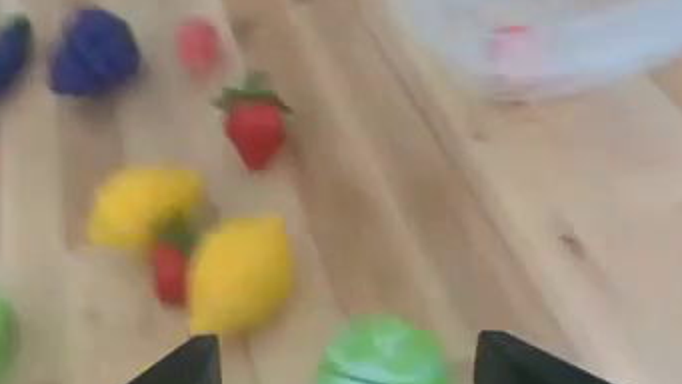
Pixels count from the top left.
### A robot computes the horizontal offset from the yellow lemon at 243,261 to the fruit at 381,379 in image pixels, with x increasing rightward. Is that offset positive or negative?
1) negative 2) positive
2

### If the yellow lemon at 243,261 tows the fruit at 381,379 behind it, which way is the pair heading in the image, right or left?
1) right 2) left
2

